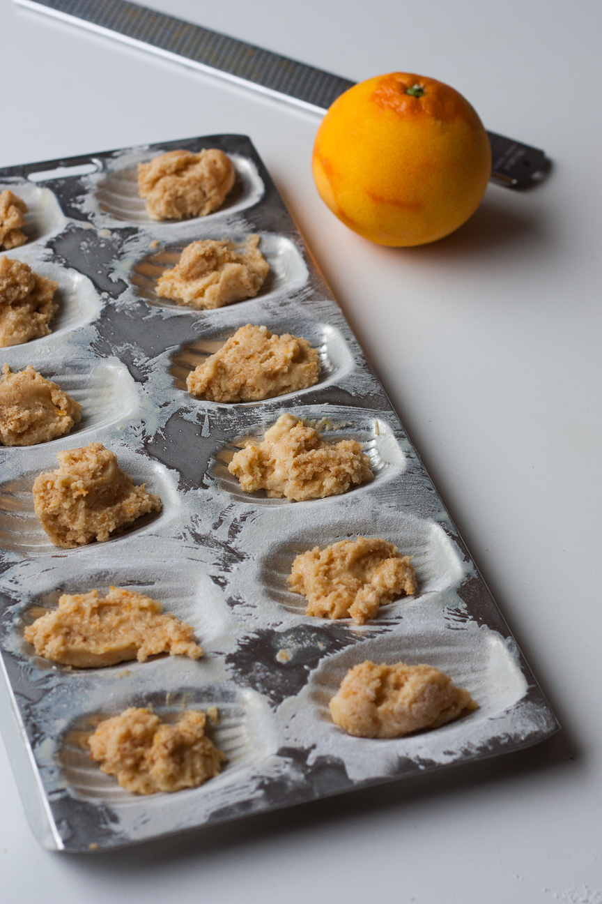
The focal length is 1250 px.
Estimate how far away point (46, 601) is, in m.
0.450
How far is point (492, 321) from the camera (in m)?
0.575
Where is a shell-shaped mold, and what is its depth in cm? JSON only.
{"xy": [436, 650], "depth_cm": 44.6}
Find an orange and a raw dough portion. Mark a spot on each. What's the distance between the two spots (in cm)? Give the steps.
Orange: pixel (400, 159), depth ~ 52.4 cm
Raw dough portion: pixel (109, 630), depth ~ 43.9 cm
Gap across the image ~ 21.5 cm
Depth gap = 52.4 - 43.9 = 8.5 cm
Distance = sqrt(gap across the image**2 + depth gap**2) = sqrt(21.5**2 + 8.5**2) = 23.1 cm
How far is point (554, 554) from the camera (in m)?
0.485
